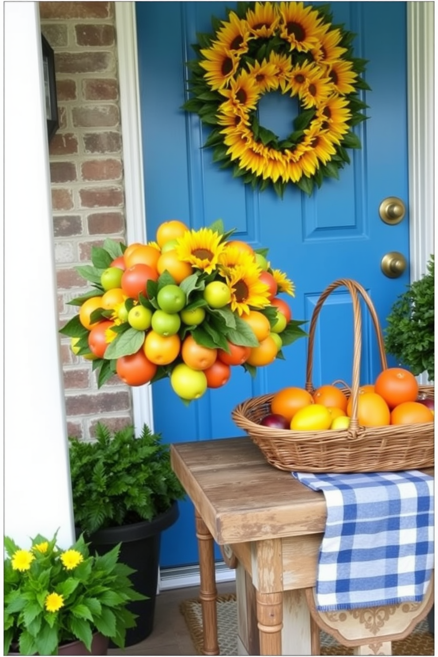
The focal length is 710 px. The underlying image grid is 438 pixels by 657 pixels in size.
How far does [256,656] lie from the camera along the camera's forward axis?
62.2 inches

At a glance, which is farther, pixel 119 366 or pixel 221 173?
pixel 221 173

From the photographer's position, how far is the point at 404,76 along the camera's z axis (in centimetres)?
259

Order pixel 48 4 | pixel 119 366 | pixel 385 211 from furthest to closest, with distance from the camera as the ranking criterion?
1. pixel 385 211
2. pixel 48 4
3. pixel 119 366

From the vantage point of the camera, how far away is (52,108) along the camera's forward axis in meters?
2.09

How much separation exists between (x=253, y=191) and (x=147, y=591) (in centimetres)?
137

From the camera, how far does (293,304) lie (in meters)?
2.57

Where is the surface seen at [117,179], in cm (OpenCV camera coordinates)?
(-33, -48, 230)

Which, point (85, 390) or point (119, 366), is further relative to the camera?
point (85, 390)

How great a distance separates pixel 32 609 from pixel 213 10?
6.46ft

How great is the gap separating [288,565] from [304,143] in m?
1.62

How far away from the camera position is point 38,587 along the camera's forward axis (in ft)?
4.26

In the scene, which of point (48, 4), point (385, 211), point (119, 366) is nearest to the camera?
point (119, 366)

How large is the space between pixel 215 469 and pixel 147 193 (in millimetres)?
1282

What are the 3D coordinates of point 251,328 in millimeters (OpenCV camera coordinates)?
(54, 0, 1183)

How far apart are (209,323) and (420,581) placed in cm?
59

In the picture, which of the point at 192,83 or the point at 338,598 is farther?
the point at 192,83

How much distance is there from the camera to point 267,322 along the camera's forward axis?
1.21 meters

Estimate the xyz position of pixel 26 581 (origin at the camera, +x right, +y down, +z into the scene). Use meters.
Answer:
(-0.36, 0.47, 1.32)

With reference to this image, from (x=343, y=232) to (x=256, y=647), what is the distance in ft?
4.99

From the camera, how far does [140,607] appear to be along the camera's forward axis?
216cm

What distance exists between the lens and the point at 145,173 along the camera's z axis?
241 centimetres

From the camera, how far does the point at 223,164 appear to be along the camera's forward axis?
245cm
